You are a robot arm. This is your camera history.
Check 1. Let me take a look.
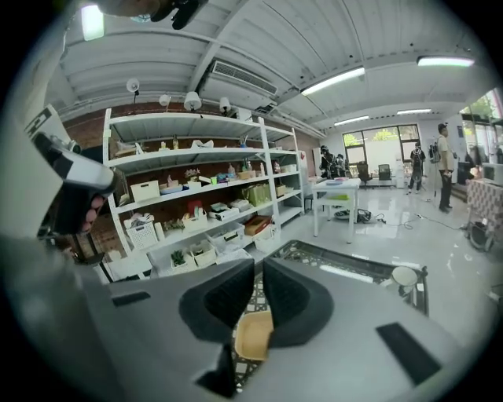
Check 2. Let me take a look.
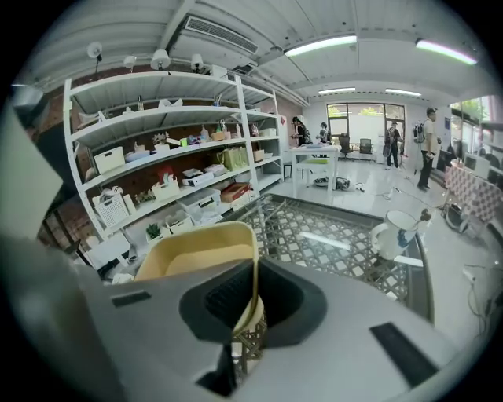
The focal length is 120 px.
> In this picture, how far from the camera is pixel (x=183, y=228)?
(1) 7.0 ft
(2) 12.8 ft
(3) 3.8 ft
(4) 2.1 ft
(3)
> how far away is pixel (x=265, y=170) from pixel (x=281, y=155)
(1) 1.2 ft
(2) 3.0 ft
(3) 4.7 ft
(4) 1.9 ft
(4)
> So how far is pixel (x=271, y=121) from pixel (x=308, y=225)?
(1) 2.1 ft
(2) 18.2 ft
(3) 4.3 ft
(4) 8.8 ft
(4)
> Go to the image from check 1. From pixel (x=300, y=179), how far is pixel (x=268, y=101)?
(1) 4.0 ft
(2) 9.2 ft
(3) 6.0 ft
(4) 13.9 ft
(3)
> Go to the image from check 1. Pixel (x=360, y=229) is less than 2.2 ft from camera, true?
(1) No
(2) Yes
(1)
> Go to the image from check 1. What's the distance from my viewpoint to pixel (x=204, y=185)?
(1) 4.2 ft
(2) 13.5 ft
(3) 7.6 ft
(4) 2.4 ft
(1)
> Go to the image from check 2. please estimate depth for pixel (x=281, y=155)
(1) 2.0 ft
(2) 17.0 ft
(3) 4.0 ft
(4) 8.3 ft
(4)
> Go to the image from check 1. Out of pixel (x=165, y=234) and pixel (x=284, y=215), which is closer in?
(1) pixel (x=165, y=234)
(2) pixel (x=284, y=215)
(1)
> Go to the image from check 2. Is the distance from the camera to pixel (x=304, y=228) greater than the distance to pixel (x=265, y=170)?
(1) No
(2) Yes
(1)
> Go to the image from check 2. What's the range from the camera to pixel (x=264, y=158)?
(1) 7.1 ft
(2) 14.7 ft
(1)
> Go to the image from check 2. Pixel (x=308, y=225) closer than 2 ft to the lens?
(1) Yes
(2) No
(1)
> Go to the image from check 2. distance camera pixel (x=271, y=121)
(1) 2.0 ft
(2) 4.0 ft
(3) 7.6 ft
(3)
